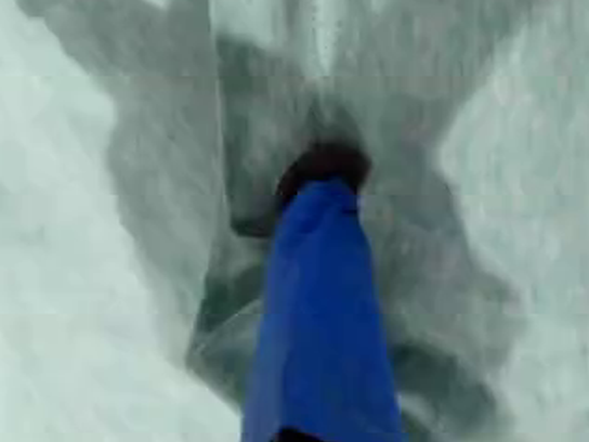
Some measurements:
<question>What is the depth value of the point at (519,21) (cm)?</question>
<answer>Around 13.5 cm.</answer>
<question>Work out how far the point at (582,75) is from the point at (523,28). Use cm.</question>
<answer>My estimate is 1.3 cm.</answer>
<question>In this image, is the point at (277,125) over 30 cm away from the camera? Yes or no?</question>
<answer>No</answer>
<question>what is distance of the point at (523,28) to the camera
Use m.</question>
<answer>0.135 m.</answer>
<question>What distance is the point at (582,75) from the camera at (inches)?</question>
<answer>Roughly 5.5 in from the viewpoint.</answer>
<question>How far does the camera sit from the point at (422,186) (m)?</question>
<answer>That's 0.146 m.</answer>
